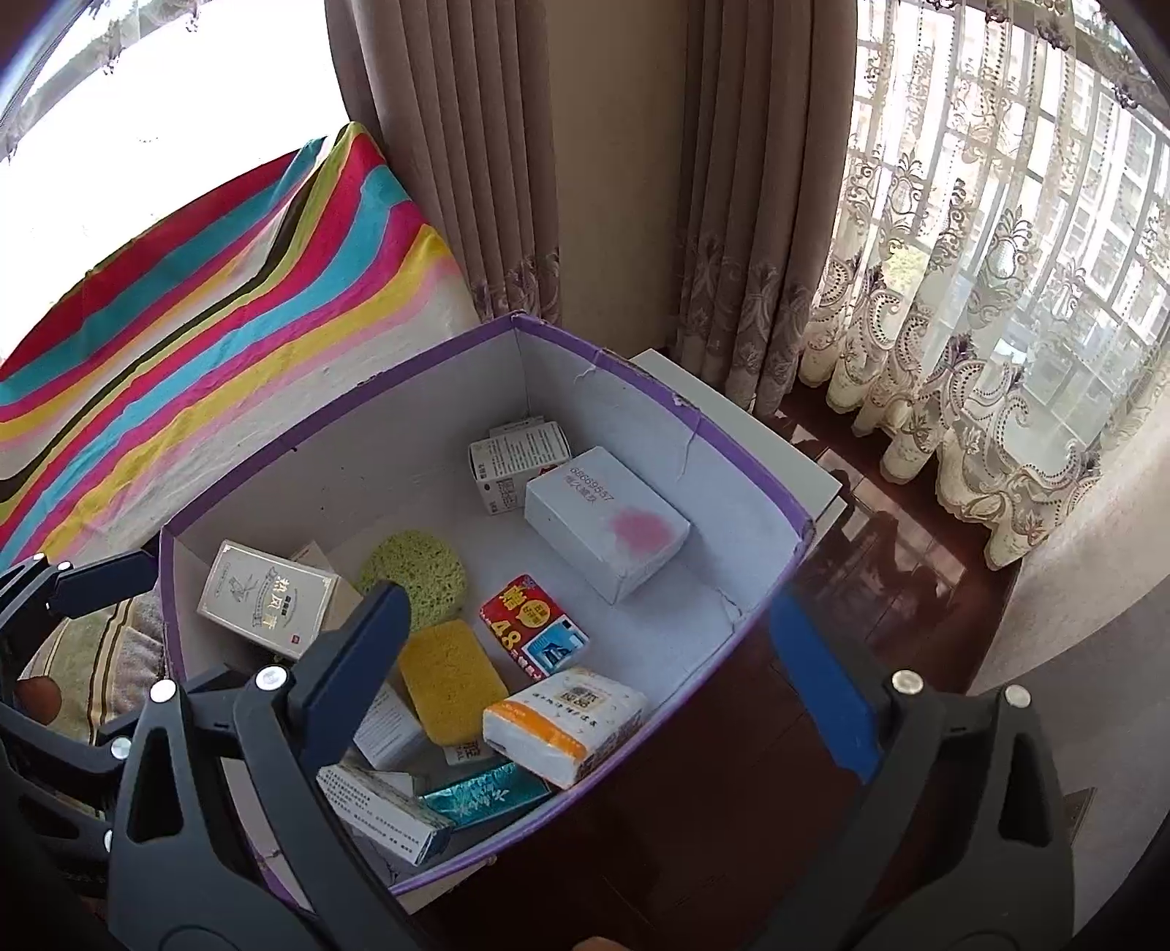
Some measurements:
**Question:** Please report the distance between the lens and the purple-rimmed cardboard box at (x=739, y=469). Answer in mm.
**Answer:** 223 mm

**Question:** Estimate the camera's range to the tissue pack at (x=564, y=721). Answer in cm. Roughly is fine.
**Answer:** 19 cm

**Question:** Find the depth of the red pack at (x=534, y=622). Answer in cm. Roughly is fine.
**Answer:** 24 cm

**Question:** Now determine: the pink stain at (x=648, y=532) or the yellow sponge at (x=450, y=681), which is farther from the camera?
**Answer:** the pink stain

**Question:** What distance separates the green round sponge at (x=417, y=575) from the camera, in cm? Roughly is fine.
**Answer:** 28 cm

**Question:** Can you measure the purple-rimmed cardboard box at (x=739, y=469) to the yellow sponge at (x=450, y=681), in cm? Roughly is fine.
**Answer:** 19 cm

